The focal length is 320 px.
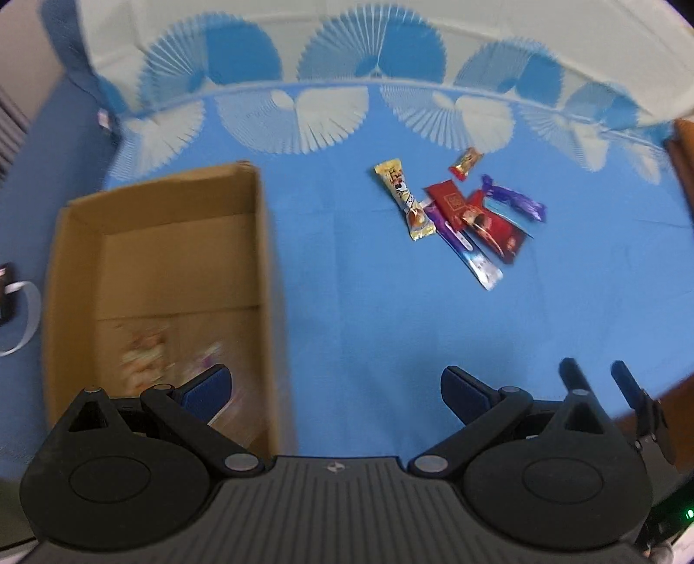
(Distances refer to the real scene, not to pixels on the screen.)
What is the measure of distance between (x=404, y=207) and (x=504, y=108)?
35.6 centimetres

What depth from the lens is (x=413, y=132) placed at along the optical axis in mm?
486

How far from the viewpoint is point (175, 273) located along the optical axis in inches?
15.23

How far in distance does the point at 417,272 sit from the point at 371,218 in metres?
0.10

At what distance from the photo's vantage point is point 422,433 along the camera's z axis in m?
0.37

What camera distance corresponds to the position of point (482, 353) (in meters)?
0.40

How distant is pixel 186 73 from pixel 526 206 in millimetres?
607

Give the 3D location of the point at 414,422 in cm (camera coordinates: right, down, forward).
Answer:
(9.5, 16.7, 37.6)

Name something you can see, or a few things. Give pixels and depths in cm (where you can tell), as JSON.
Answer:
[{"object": "cardboard box", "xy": [260, 260]}, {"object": "yellow wrapper", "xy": [405, 197], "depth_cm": 42.7}, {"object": "snack wrappers", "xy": [455, 219], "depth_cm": 43.7}, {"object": "blue cloth", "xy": [347, 304], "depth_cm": 41.5}]

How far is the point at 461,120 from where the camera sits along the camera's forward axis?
0.50 meters

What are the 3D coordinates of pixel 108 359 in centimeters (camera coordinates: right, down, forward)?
(-31.4, 9.5, 35.0)

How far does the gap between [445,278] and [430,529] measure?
16.27 inches

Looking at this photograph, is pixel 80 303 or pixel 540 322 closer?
pixel 80 303

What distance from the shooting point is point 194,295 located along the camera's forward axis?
15.03 inches

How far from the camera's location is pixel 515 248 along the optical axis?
44.2 cm

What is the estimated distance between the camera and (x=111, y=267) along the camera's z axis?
0.38 meters

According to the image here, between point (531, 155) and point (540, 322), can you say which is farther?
point (531, 155)

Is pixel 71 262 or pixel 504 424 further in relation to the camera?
pixel 71 262
